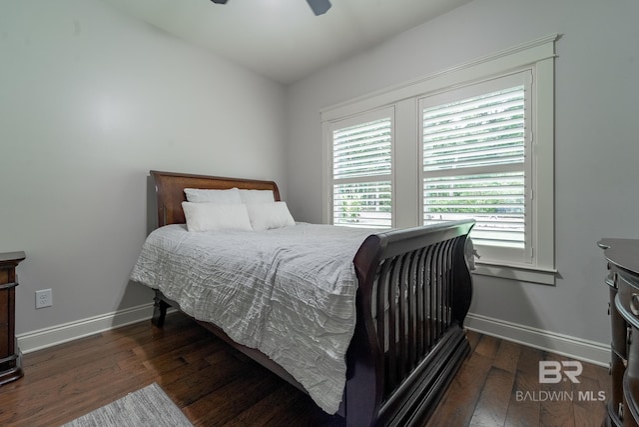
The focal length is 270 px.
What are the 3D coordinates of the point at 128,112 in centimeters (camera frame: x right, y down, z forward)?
(-168, -89, 238)

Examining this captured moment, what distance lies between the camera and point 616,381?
1.17 m

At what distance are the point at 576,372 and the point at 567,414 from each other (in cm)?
53

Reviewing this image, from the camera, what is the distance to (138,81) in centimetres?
243

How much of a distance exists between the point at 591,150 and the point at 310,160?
2.60 m

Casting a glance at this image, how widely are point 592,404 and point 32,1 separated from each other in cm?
430

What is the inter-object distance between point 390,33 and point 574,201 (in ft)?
6.91

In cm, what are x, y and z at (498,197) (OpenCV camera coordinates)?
(140, -12, 212)

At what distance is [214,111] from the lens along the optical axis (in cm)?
298

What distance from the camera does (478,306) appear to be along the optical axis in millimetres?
2232

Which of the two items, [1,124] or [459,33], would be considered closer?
[1,124]

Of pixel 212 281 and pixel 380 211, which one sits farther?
pixel 380 211

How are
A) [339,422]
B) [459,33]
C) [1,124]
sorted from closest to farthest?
[339,422]
[1,124]
[459,33]

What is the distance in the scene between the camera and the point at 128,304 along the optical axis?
7.93 feet

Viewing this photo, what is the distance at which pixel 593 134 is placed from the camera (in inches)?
69.6

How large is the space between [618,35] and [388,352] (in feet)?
7.82

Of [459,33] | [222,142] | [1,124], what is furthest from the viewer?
[222,142]

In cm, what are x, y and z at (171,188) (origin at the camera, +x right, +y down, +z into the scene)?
(-138, -23, 251)

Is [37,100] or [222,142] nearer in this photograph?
[37,100]

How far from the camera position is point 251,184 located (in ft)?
10.5

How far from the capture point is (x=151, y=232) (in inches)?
98.3

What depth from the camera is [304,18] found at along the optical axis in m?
2.41

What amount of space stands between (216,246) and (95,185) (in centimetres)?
138
